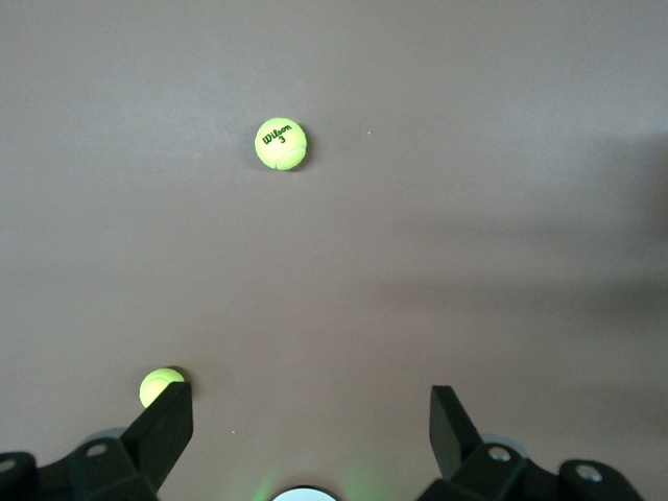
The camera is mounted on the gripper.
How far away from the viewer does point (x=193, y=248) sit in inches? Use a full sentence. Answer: The depth of point (x=193, y=248) is 24.0in.
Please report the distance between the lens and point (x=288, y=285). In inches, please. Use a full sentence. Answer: Point (x=288, y=285) has a depth from the camera of 24.4in.
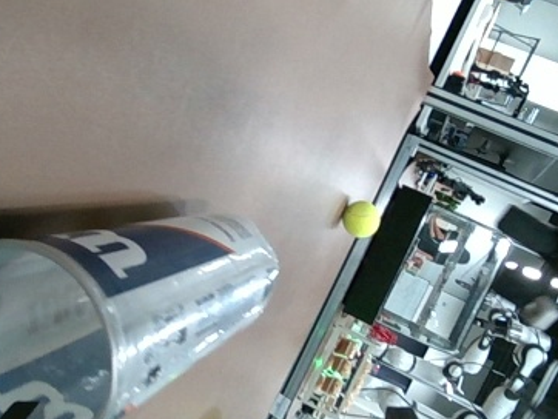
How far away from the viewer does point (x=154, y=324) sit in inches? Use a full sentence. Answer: The depth of point (x=154, y=324) is 8.4in.
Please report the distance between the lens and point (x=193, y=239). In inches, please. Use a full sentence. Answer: Point (x=193, y=239) has a depth from the camera of 10.5in.
